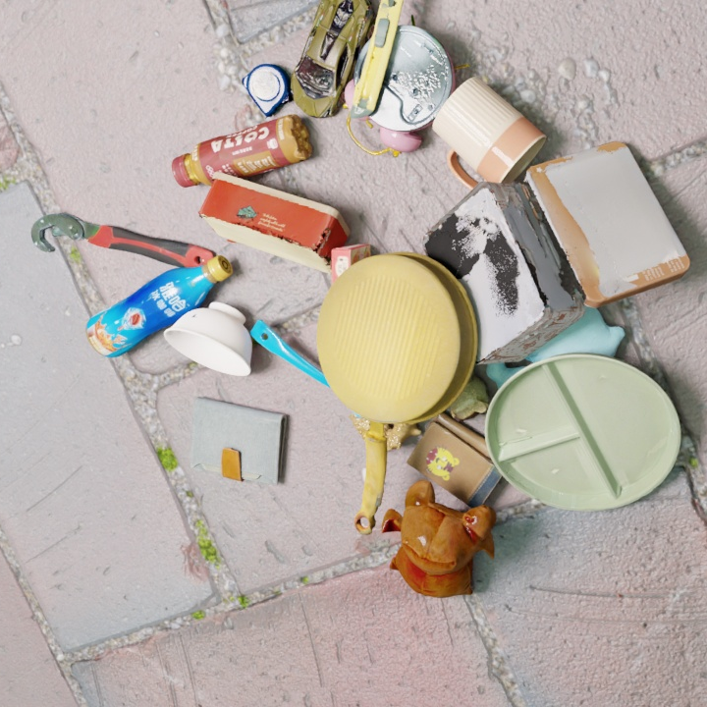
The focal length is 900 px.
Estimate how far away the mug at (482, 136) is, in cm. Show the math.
Opposite edges: (446, 99), (527, 168)
Real size ≈ 12.3 cm
Size in pixels = sqrt((527 - 446)^2 + (168 - 99)^2) = 106 px
Depth = focal length * real size / size in pixels = 900 * 12.3 / 106 = 104.4 cm
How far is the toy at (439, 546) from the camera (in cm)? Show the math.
Opposite edges: (426, 480), (426, 596)
Real size ≈ 14.5 cm
Size in pixels = 596 - 480 = 116 px
Depth = focal length * real size / size in pixels = 900 * 14.5 / 116 = 112.5 cm
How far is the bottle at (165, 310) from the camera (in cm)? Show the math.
Opposite edges: (91, 346), (229, 261)
Real size ≈ 21.3 cm
Size in pixels = sqrt((229 - 91)^2 + (346 - 261)^2) = 162 px
Depth = focal length * real size / size in pixels = 900 * 21.3 / 162 = 118.3 cm
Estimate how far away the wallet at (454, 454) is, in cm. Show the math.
Opposite edges: (421, 435), (496, 485)
Real size ≈ 11.5 cm
Size in pixels = sqrt((496 - 421)^2 + (485 - 435)^2) = 90 px
Depth = focal length * real size / size in pixels = 900 * 11.5 / 90 = 115.0 cm
